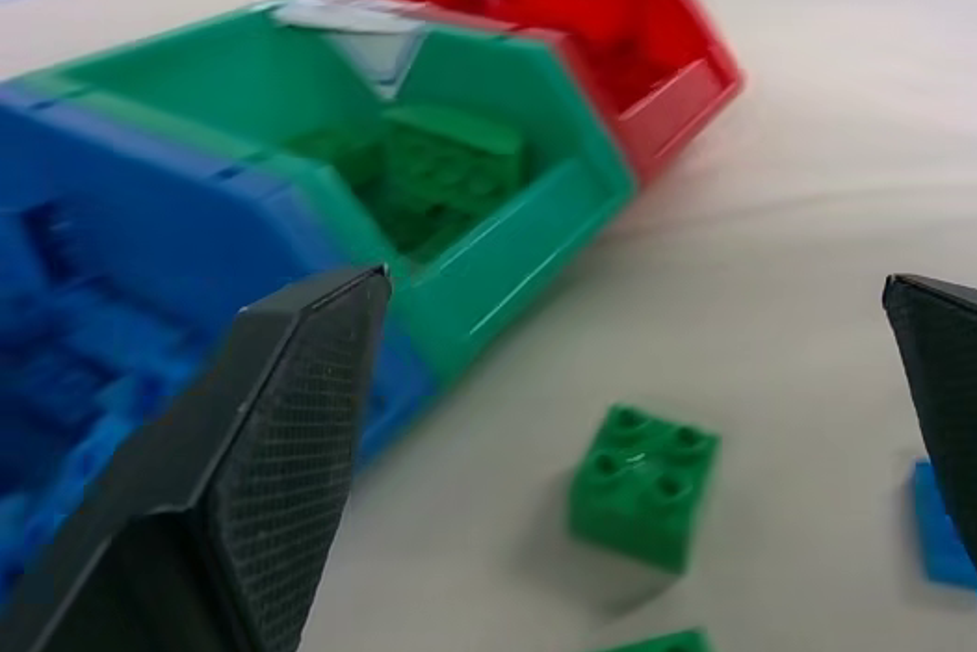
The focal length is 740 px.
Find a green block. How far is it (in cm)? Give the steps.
Location: (639, 483)
Opposite edges: (620, 552), (661, 420)
Size in the image = sqrt((661 - 620)^2 + (552 - 420)^2) = 138 px
True size ≈ 3.5 cm
Depth = focal length * true size / size in the image = 740 * 3.5 / 138 = 18.8 cm
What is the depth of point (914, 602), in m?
0.16
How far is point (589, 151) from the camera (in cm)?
25.8
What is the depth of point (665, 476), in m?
0.18
